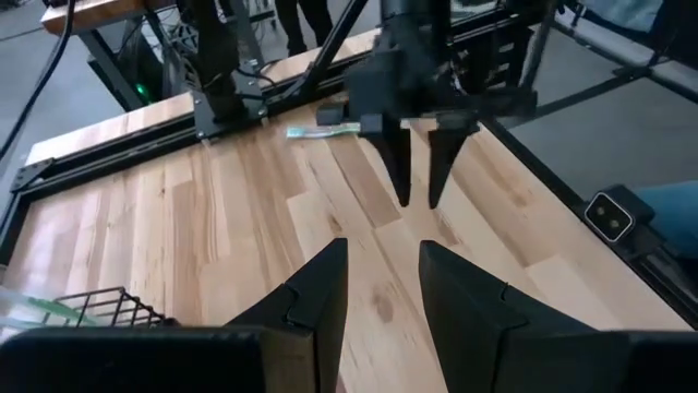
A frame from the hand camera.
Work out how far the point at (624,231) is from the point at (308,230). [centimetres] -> 35.0 centimetres
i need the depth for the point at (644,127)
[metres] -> 1.609 metres
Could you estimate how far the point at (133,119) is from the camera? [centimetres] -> 68.3 centimetres
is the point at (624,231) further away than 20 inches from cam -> no
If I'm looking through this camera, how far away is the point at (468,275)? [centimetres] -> 8.0 centimetres
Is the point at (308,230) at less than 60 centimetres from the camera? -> yes
